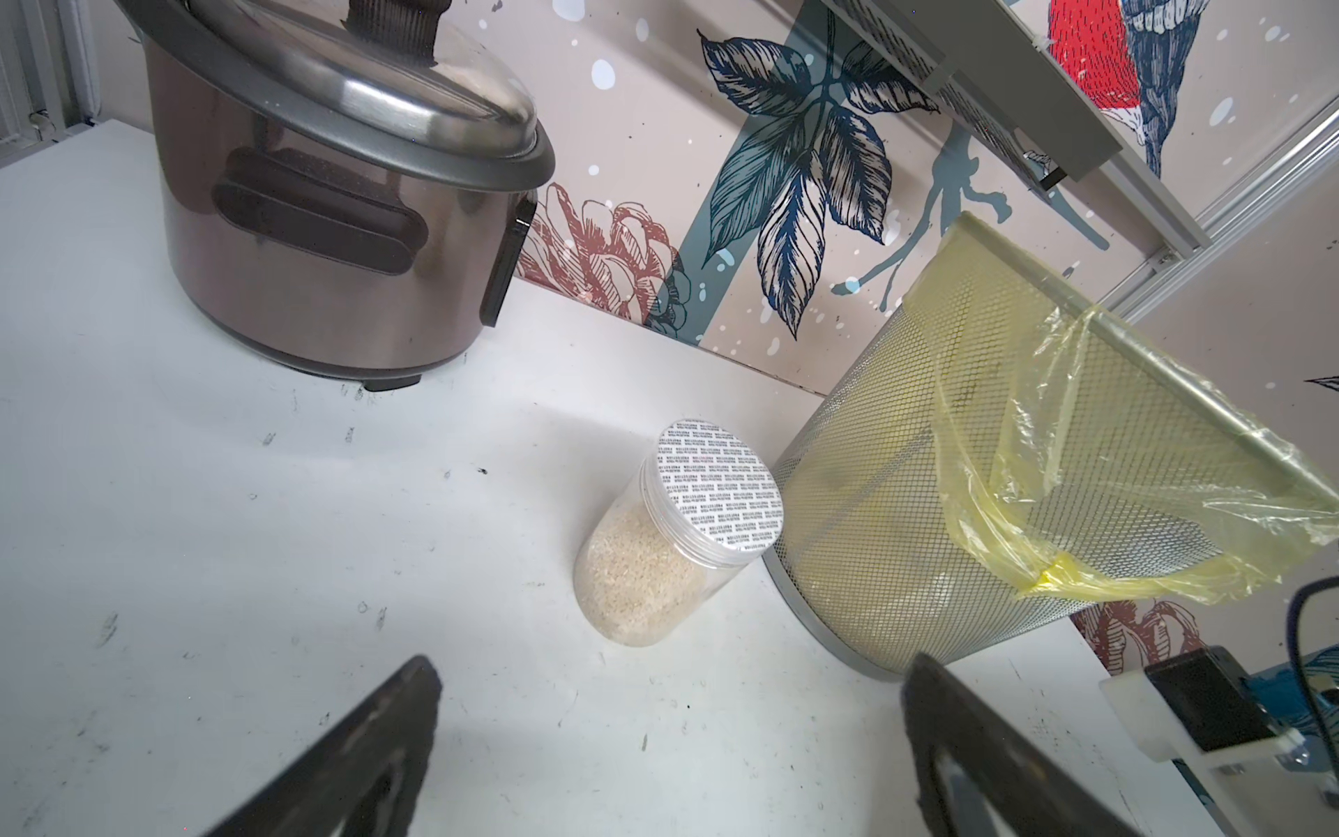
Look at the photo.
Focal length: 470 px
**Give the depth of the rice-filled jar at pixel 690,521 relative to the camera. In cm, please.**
Approximately 23.0cm.

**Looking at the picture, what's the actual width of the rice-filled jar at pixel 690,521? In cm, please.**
Approximately 7.5cm.

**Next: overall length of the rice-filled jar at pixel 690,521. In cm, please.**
Approximately 14.2cm.

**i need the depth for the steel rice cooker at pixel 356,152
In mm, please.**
Approximately 210mm.

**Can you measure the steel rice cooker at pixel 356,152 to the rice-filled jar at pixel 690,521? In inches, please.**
Approximately 8.7in.

